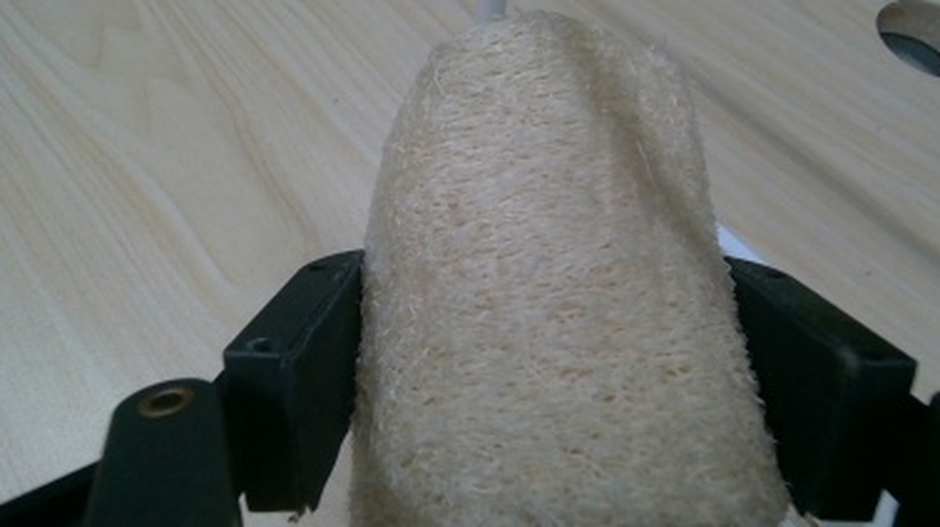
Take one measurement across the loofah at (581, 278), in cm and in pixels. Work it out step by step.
Physical span ≈ 5.8 cm
Edges: (364, 278), (729, 278)
Span in pixels = 729 - 364 = 365 px
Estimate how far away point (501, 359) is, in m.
0.07
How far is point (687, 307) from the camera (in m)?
0.07
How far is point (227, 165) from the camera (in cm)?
18.8
